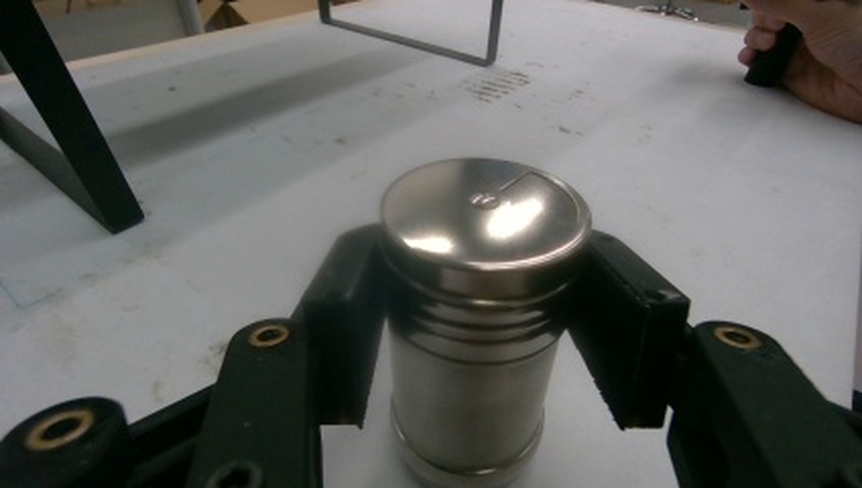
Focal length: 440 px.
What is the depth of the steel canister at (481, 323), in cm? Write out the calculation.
Actual size ≈ 3.2 cm
Endpoints: (389, 323), (560, 323)
Apparent size = 560 - 389 = 171 px
Distance from the camera = focal length · actual size / apparent size = 440 · 3.2 / 171 = 8.2 cm
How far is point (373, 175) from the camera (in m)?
0.24
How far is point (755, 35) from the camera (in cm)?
35.2
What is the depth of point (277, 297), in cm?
17.0
